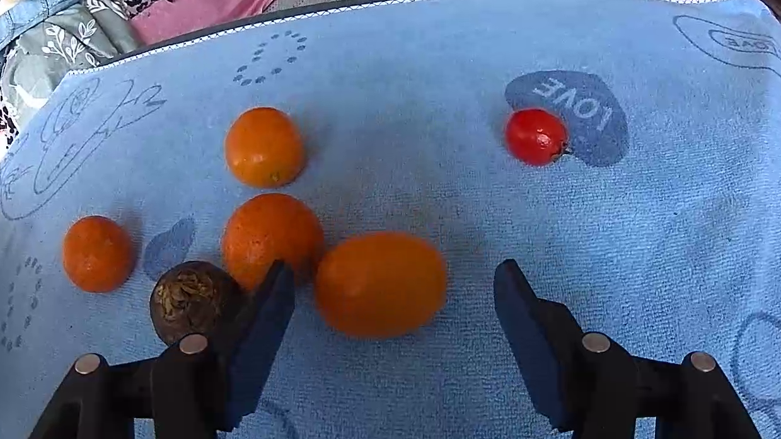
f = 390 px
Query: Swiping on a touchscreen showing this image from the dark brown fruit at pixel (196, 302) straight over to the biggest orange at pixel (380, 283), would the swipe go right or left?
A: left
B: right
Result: B
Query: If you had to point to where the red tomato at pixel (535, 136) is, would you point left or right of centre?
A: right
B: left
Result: A
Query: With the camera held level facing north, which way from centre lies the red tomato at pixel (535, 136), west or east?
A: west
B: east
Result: B
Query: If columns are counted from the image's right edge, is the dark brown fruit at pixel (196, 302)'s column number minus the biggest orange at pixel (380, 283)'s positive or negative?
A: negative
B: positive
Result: B
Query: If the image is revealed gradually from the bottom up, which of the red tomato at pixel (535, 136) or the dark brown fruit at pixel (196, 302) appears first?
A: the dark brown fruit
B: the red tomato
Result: A
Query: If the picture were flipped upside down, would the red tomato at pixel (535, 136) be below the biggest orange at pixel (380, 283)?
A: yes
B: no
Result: A
